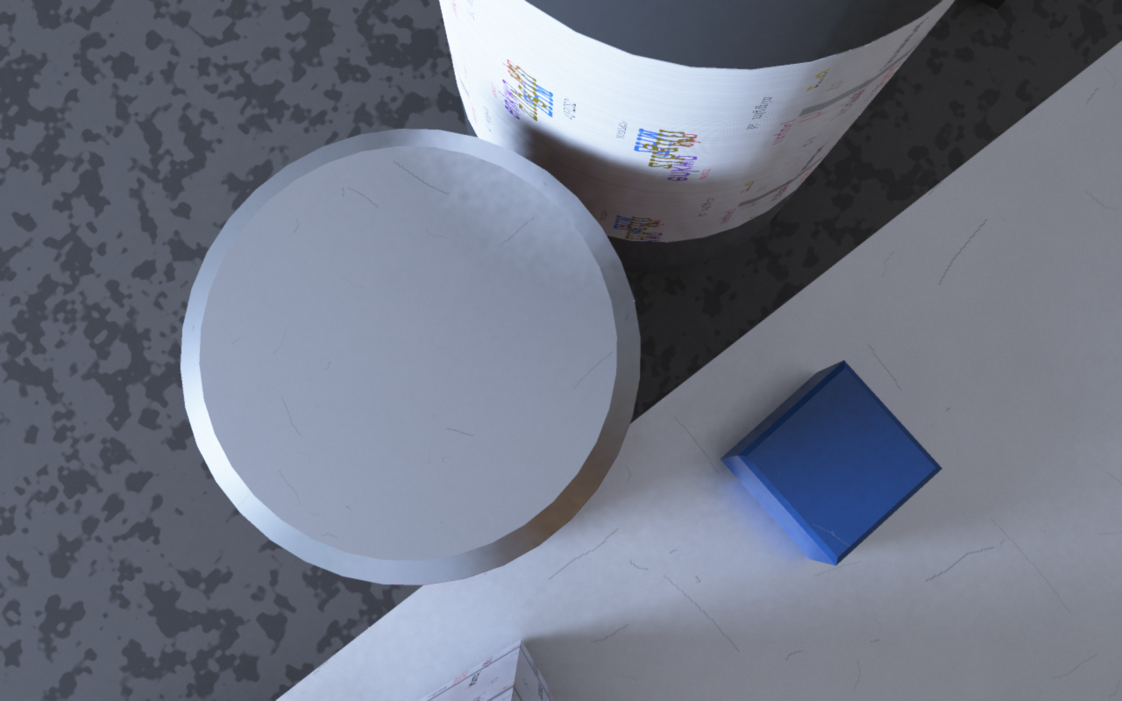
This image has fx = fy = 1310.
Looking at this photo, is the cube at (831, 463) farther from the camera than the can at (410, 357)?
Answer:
Yes.
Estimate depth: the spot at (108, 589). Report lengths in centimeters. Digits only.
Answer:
31.1
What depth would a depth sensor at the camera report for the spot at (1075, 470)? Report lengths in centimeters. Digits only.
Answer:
31.7
